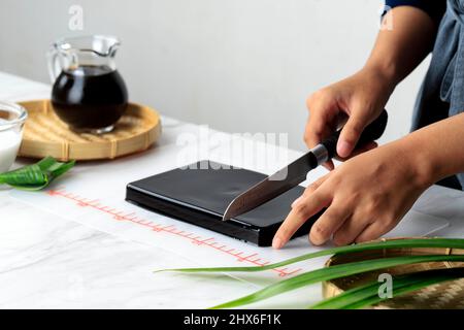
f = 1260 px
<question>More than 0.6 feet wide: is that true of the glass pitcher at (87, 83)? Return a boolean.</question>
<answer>False</answer>
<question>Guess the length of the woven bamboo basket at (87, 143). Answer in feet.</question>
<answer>around 0.6 feet</answer>
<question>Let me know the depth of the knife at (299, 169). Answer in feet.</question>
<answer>4.9 feet or so.</answer>
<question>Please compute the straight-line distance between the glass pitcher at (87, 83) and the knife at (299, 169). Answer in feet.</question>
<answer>Somewhere around 1.3 feet.</answer>
